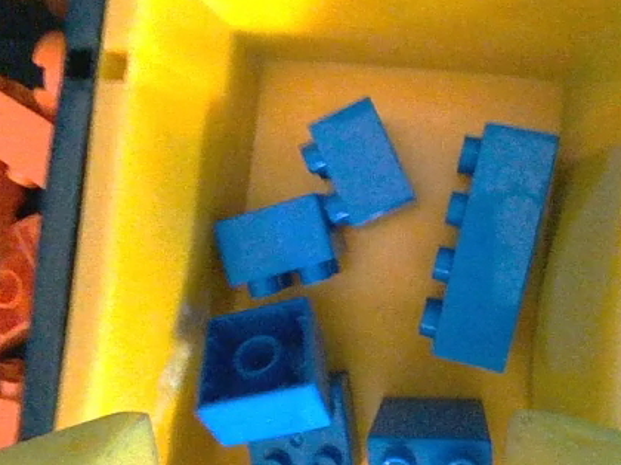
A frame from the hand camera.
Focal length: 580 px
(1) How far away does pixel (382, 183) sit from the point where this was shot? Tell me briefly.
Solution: Pixel (382, 183) sits 15.8 cm from the camera.
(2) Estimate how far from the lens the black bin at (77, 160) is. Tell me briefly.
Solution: The depth at the black bin at (77, 160) is 12.8 cm.
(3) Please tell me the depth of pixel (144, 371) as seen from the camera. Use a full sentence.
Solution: From the viewpoint of this photo, pixel (144, 371) is 14.3 cm away.
